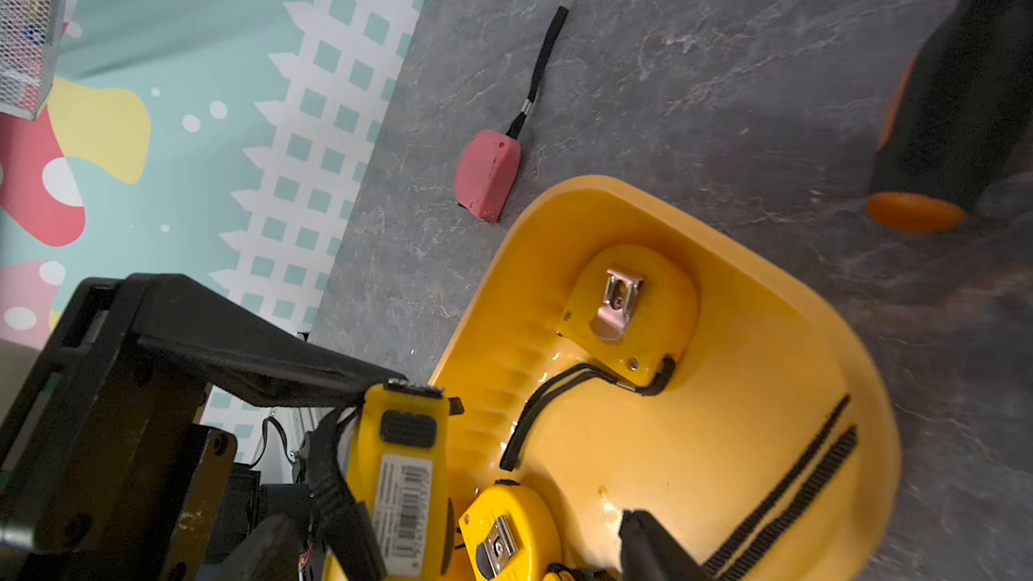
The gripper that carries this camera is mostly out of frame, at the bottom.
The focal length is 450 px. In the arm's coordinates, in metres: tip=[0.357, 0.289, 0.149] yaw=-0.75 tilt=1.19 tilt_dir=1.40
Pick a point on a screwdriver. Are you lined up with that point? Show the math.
Screwdriver: pixel (938, 133)
Going straight down, the gripper lands at: (746, 538)
Gap right in the image ~ 0.088 m
Gap up in the image ~ 0.100 m
Image right, in the arm's axes = (cos(yaw), sin(yaw)) = (cos(-0.75), sin(-0.75)) = (0.732, -0.682)
Image up, in the arm's axes = (-sin(yaw), cos(yaw)) = (0.682, 0.732)
Move = gap right * image right + gap up * image up = 0.088 * (0.732, -0.682) + 0.100 * (0.682, 0.732) = (0.133, 0.013) m
Goal = tip + move = (0.357, 0.289) + (0.133, 0.013) = (0.490, 0.302) m
Distance to move = sqrt(0.133**2 + 0.013**2) = 0.134 m
Lined up (within 0.02 m)? 0.134 >= 0.02, so no
